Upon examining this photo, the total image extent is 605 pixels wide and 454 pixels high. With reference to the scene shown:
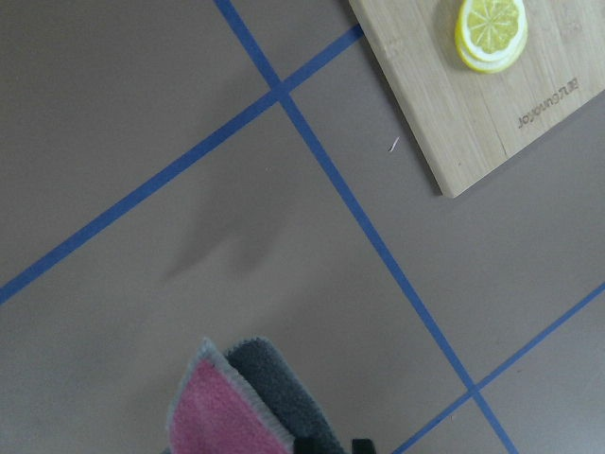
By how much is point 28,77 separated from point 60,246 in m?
0.123

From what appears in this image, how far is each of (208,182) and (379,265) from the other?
17.7 cm

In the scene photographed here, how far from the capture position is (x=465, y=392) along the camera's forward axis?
19.55 inches

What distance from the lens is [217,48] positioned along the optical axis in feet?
1.068

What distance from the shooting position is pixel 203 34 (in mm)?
320

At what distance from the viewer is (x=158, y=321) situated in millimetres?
374

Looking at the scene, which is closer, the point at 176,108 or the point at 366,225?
the point at 176,108

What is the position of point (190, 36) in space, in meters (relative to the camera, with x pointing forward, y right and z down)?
(0.318, -0.081, -0.140)

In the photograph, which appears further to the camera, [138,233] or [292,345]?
[292,345]

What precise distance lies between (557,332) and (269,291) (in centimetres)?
35.0

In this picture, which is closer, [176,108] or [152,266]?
[176,108]

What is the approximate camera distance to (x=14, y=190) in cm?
31.7

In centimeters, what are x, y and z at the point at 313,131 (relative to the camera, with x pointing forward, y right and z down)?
(36.4, 0.9, -8.1)

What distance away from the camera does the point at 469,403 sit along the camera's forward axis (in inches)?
19.80

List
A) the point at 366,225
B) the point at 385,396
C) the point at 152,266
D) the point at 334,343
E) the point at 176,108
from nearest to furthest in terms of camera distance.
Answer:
the point at 176,108 < the point at 152,266 < the point at 366,225 < the point at 334,343 < the point at 385,396

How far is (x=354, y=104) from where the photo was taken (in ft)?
1.202

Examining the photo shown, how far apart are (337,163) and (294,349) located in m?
0.180

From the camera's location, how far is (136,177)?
1.103 ft

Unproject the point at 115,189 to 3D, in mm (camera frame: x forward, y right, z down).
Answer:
(335, -143, -30)

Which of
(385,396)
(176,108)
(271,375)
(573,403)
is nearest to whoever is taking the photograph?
(271,375)

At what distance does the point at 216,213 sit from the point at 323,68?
0.145 m

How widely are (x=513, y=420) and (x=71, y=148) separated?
0.556 metres

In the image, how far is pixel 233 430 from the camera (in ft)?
0.612
